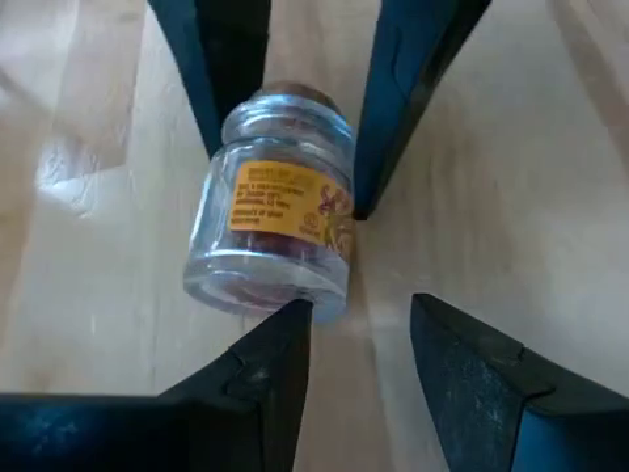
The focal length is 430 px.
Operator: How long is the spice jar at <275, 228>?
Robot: approximately 2.4 inches
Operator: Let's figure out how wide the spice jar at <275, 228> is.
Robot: approximately 1.5 inches
